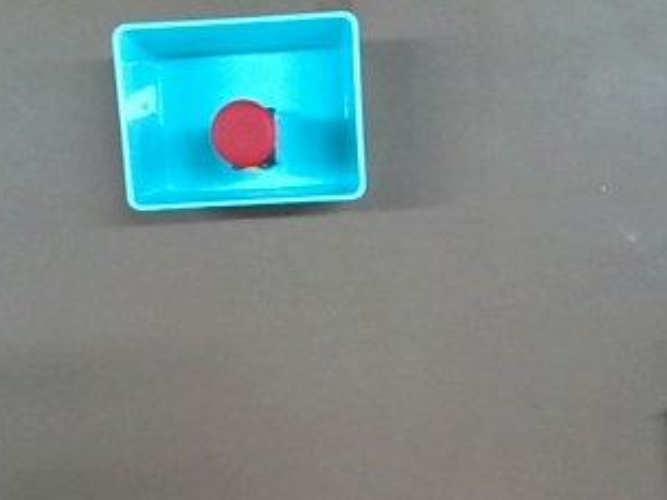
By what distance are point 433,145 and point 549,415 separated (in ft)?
0.673

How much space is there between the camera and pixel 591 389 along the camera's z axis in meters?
0.591

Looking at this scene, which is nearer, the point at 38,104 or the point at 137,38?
the point at 137,38

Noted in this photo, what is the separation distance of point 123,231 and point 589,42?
1.100 feet

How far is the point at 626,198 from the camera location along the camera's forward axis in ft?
1.909

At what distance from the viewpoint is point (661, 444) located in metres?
0.593

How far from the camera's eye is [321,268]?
58.9cm

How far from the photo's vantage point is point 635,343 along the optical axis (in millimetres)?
588

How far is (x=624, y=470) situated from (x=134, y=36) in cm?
43.8

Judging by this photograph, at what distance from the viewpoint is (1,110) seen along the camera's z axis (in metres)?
0.585

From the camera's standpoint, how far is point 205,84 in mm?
580

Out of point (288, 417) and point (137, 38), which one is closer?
point (137, 38)

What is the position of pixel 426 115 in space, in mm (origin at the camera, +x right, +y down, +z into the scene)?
(62, -88, 580)

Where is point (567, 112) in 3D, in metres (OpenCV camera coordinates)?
(0.155, -0.090, 0.579)

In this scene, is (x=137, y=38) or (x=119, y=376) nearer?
(x=137, y=38)

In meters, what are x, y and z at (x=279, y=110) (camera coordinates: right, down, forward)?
(-0.036, -0.091, 0.580)

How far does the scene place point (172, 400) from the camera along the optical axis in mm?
597

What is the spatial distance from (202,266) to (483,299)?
0.640 feet

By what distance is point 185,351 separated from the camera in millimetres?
594

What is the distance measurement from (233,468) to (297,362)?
9.0cm

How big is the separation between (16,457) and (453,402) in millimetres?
317
